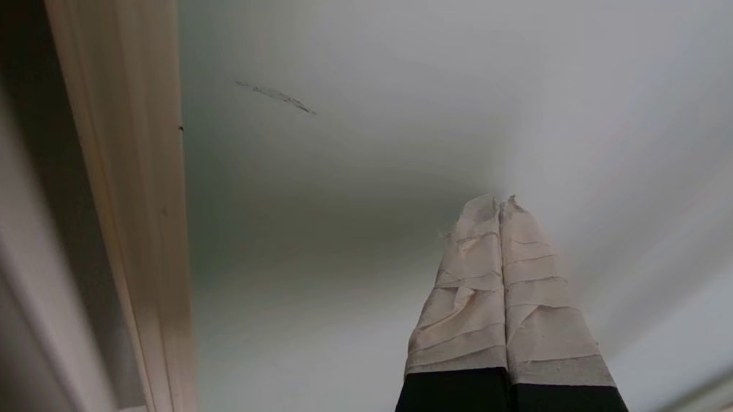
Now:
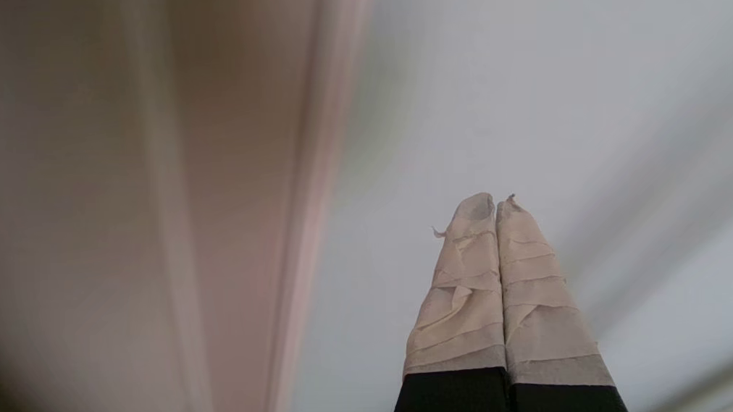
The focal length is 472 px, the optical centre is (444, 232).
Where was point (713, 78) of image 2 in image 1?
out of view
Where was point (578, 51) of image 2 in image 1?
out of view
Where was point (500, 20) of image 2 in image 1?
out of view
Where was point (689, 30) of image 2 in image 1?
out of view
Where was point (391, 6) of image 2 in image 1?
out of view
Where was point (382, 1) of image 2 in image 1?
out of view
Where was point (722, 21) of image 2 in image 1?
out of view
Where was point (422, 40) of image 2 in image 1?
out of view
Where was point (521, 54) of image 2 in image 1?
out of view
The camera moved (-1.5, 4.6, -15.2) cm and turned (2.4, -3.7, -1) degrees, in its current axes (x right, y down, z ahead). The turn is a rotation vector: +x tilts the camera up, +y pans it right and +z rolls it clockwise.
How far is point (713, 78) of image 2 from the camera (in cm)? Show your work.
In image 1: out of view, so can't triangulate
Estimated depth ≈ 25.8 cm
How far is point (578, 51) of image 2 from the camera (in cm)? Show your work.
In image 1: out of view, so can't triangulate
Estimated depth ≈ 22.9 cm
